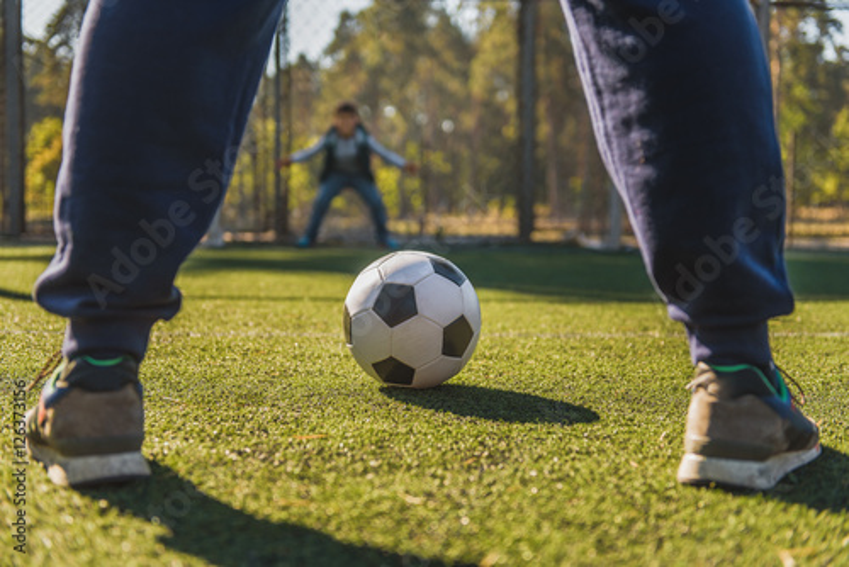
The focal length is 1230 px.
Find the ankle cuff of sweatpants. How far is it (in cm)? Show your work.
Pixel: (107, 336)
Endpoints: (65, 338), (150, 335)
Apparent size = √((150 − 65)² + (338 − 335)²) = 85 px
Real size ≈ 9.7 cm
Distance from the camera = focal length × real size / apparent size = 1230 × 9.7 / 85 = 140.4 cm
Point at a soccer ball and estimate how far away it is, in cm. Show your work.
Pixel: (411, 319)
Endpoints: (364, 270), (459, 370)
Apparent size = √((459 − 364)² + (370 − 270)²) = 138 px
Real size ≈ 21.9 cm
Distance from the camera = focal length × real size / apparent size = 1230 × 21.9 / 138 = 195.2 cm
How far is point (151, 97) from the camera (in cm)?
137.7
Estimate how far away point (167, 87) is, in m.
1.38
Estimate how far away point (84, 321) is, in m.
1.40
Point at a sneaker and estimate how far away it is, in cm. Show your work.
Pixel: (744, 430)
Endpoints: (688, 416), (819, 447)
Apparent size = √((819 − 688)² + (447 − 416)²) = 135 px
Real size ≈ 15.4 cm
Distance from the camera = focal length × real size / apparent size = 1230 × 15.4 / 135 = 140.3 cm
